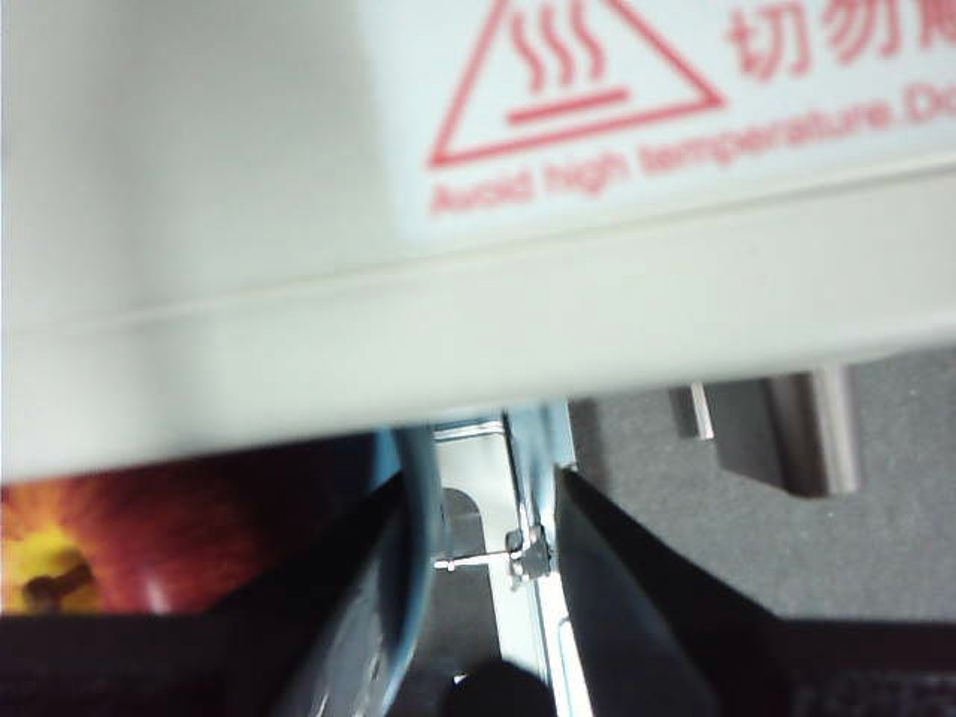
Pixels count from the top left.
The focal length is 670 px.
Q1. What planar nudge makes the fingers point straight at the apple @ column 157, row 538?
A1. 2.4 inches to the left and 0.1 inches down.

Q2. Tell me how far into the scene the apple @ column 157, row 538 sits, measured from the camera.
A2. Approx. 4.8 inches.

